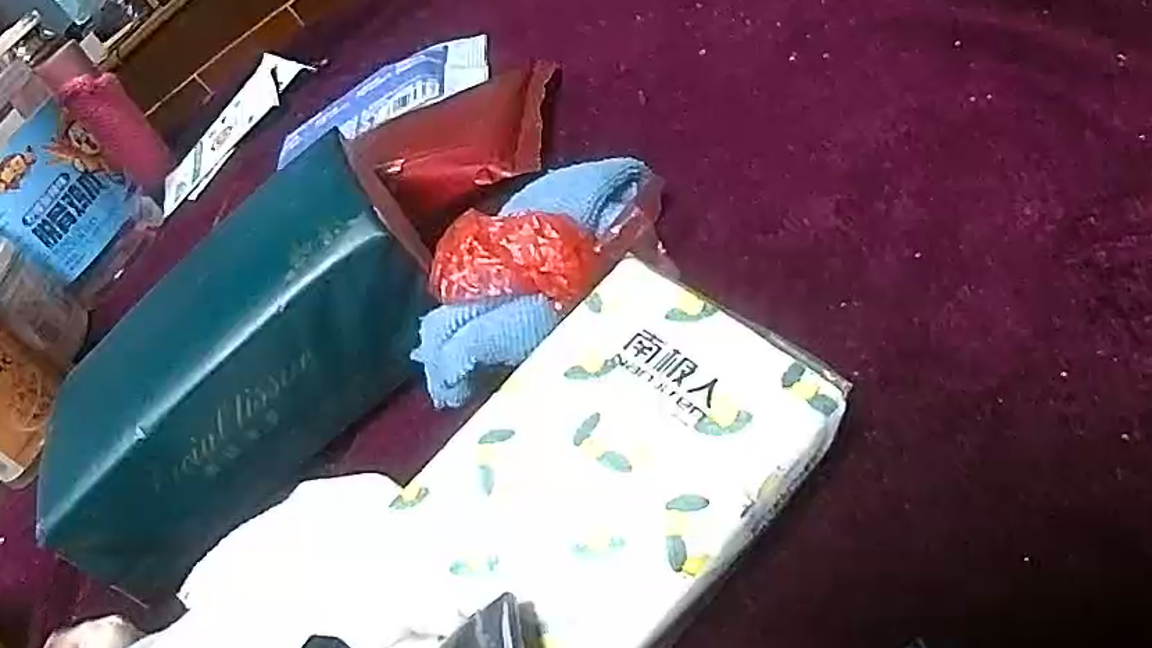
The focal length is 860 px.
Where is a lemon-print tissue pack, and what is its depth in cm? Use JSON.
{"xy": [621, 469], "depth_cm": 14.0}
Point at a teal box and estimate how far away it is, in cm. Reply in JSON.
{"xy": [197, 414], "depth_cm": 21.2}
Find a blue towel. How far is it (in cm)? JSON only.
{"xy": [482, 332], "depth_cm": 20.4}
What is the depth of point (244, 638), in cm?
16.3
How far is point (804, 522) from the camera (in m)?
0.154
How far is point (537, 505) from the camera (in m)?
0.141
